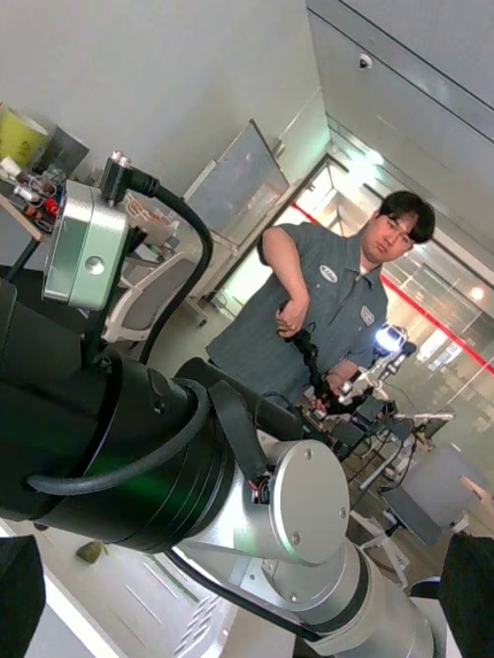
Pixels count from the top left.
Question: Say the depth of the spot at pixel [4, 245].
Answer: 2.73 m

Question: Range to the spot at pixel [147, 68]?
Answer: 2.66 m

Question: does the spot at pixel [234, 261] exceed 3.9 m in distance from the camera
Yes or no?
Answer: yes

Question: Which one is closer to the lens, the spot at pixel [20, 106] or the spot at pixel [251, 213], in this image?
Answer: the spot at pixel [20, 106]

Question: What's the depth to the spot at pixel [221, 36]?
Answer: 2.94 m

